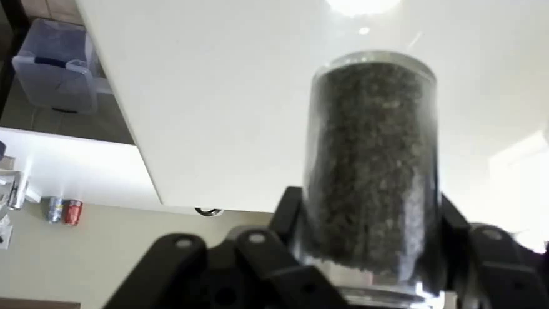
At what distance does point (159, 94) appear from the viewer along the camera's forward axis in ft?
0.93

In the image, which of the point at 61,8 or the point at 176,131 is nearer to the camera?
the point at 176,131

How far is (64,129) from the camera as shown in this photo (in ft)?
8.27

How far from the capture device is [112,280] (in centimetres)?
229.8

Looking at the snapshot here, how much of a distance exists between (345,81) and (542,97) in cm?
17.9

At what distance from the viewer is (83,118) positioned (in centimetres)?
256.3

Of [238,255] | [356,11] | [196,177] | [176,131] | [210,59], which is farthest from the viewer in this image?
[196,177]

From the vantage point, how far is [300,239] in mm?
140

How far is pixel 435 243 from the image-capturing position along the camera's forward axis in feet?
0.44

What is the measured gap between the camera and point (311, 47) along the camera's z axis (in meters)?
0.24

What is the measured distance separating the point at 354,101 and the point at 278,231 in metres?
0.05

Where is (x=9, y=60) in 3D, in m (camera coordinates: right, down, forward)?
(-1.317, -0.463, 2.284)

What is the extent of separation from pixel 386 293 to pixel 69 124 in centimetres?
268.9

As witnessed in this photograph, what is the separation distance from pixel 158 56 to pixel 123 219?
2.32 meters

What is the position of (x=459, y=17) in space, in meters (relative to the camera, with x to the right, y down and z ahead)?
(0.086, -0.063, 0.213)

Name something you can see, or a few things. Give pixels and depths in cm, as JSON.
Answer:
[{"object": "translucent plastic bin", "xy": [58, 72], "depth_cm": 219.3}]

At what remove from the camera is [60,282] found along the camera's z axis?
7.396ft

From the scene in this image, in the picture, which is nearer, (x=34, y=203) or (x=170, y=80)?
(x=170, y=80)
